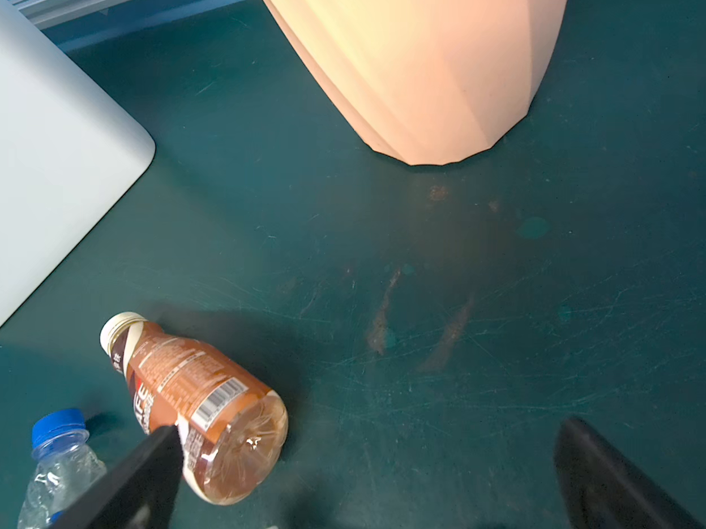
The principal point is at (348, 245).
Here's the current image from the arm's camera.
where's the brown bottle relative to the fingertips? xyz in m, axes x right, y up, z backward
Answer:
(-0.088, -0.032, -0.115)
